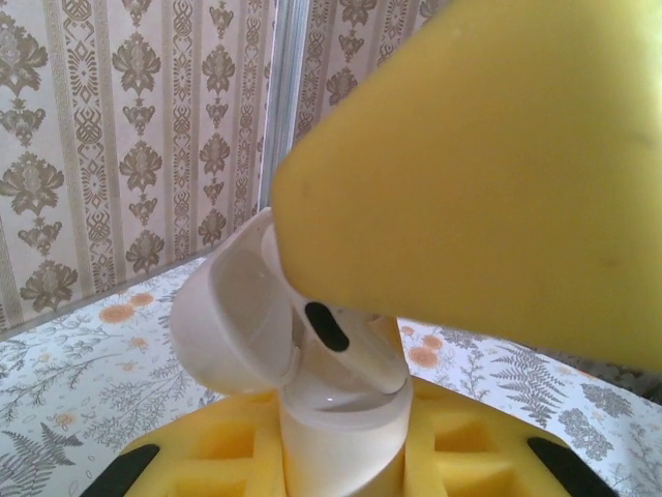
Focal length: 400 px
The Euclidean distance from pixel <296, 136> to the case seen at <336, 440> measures 0.769 m.
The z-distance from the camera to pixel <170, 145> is 0.601 m.
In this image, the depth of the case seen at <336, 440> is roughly 0.054 m.
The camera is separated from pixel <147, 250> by 0.633 m.
